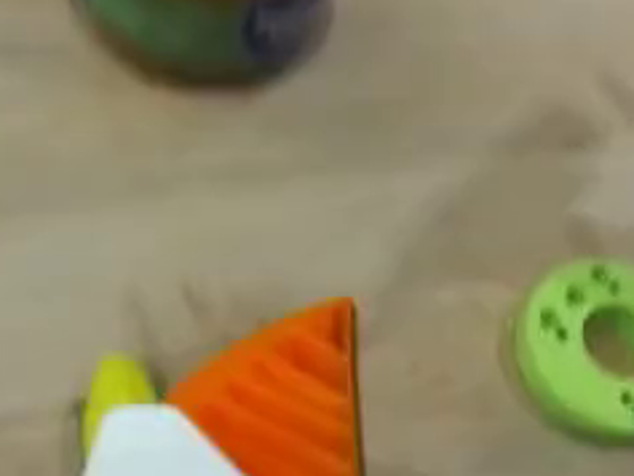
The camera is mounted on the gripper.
Question: What's the depth of pixel [426, 348] in this frame, in m? Round it.
Answer: 0.44 m

Question: So is pixel [212, 340] further from the camera than 0.9 m, would you say?
Answer: nope

Question: If I drew a straight line from pixel [92, 335] to pixel [317, 183], how long would it be, in m? Round it.
Answer: 0.14 m

